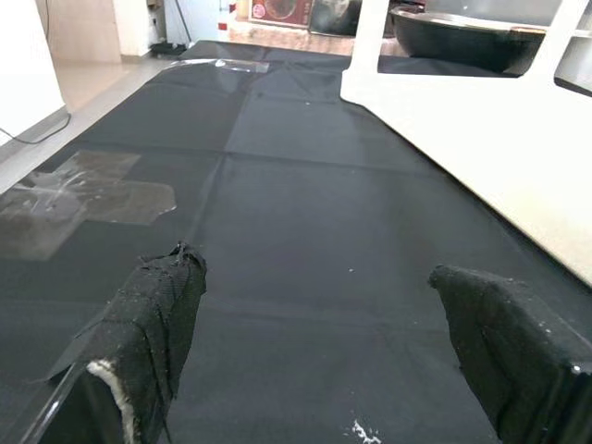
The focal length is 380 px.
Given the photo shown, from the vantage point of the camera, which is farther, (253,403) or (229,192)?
(229,192)

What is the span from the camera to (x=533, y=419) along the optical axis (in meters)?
0.07

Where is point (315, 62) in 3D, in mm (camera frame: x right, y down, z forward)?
(36, -332, 776)

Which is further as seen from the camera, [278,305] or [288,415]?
[278,305]

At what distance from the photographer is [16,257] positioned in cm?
25.0

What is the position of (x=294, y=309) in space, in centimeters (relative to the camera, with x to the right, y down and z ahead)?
(-0.3, 5.6, 24.1)

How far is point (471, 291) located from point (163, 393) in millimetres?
69

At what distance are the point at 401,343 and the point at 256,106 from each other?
0.40 metres

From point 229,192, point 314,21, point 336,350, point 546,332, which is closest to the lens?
point 546,332

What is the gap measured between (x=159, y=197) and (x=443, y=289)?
0.924 feet

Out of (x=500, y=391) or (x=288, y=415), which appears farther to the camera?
(x=288, y=415)

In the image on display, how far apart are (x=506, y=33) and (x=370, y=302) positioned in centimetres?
73.2

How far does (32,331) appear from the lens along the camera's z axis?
8.11 inches

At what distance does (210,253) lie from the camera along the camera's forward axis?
0.901ft

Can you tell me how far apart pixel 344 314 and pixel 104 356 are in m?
0.20

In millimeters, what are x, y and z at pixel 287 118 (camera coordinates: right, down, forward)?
(-15, -138, 502)

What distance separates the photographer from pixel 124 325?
64 millimetres

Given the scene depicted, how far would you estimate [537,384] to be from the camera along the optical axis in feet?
0.21

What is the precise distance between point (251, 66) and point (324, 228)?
19.67 inches

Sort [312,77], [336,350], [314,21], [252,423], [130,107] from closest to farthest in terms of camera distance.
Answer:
[252,423], [336,350], [130,107], [312,77], [314,21]

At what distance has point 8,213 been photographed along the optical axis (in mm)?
286

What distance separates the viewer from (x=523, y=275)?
0.926 ft

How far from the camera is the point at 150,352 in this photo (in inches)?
2.64
